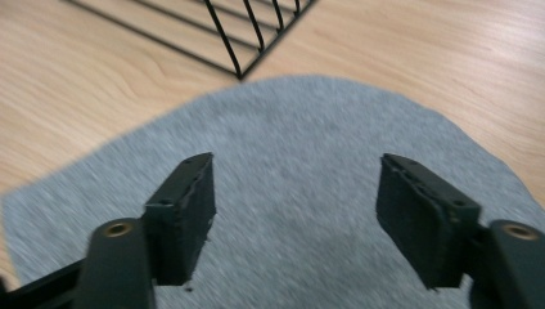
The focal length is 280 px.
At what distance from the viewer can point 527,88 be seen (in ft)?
0.70

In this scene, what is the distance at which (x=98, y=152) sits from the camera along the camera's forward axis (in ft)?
0.52

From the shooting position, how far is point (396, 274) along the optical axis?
13.1 centimetres

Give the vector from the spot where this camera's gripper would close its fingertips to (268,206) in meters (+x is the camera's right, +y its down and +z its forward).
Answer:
(-0.011, 0.021, 0.035)

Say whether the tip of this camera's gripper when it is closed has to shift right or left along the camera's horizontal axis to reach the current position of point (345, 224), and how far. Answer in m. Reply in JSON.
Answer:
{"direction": "right", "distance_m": 0.029}

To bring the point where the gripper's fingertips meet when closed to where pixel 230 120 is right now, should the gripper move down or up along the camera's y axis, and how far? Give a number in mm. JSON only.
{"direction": "up", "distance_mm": 28}

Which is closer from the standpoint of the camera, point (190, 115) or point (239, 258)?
point (239, 258)

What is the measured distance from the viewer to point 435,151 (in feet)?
0.56

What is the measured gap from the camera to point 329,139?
0.17 meters

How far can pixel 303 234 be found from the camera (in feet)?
0.46

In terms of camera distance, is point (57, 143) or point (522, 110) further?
point (522, 110)

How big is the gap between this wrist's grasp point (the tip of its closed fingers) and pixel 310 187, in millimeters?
45

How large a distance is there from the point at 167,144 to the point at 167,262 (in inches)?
4.10

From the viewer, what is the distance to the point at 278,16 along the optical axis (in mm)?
236

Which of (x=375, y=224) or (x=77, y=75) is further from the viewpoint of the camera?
(x=77, y=75)

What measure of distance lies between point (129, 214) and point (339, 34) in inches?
8.24

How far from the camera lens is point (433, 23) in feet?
0.83

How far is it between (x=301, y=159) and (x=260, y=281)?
0.229 ft

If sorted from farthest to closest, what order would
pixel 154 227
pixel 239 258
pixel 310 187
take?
pixel 310 187
pixel 239 258
pixel 154 227

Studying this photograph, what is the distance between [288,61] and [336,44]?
0.05m

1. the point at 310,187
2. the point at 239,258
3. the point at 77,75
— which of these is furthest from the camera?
the point at 77,75

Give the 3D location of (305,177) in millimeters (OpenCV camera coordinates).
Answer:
(19, 13, 157)

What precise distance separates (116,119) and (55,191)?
0.06 m

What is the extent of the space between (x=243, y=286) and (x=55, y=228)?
0.09 m

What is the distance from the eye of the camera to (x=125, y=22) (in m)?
0.23

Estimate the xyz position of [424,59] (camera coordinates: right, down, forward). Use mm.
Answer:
(124, -77, 226)

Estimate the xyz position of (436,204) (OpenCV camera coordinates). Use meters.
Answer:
(0.041, 0.012, 0.069)
